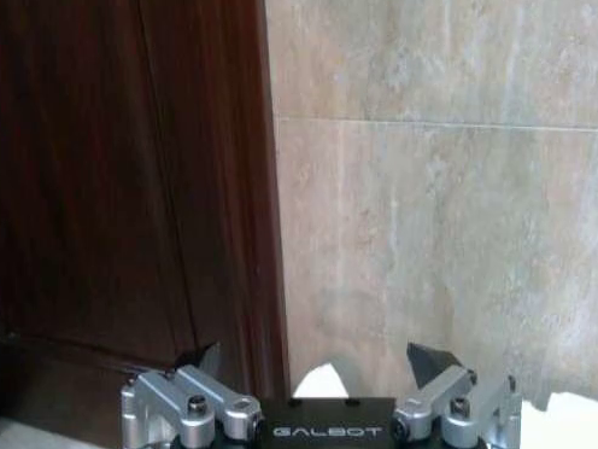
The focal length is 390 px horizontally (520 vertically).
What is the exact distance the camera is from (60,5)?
0.431 m

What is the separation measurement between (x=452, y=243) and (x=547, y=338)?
9.7 centimetres

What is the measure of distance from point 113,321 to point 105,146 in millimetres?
217

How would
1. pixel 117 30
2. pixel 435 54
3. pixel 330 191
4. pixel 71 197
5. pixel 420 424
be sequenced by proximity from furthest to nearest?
pixel 71 197 > pixel 117 30 > pixel 330 191 > pixel 435 54 > pixel 420 424

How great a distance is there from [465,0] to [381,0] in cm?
5.2

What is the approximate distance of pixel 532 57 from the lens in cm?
24.8

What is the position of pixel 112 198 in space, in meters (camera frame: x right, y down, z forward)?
(-0.244, -0.026, 0.511)

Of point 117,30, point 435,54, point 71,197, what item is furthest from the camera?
point 71,197

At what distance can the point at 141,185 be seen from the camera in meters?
0.485

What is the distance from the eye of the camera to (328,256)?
342 millimetres

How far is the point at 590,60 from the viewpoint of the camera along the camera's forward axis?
0.788 feet

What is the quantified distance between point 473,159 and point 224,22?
0.200 m

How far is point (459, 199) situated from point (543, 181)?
0.054 meters

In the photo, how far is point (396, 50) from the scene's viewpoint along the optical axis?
0.879ft

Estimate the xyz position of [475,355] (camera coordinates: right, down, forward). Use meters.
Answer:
(0.151, 0.083, 0.333)

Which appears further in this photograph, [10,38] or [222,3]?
[10,38]

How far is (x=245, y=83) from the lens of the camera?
0.310m

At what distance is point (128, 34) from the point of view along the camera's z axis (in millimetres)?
417

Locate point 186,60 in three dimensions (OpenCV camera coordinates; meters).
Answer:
(-0.117, -0.128, 0.406)

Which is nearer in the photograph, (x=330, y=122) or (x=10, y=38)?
(x=330, y=122)

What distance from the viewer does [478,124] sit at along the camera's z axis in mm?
270

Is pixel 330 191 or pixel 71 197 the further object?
pixel 71 197

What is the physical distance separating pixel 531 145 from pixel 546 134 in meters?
0.010
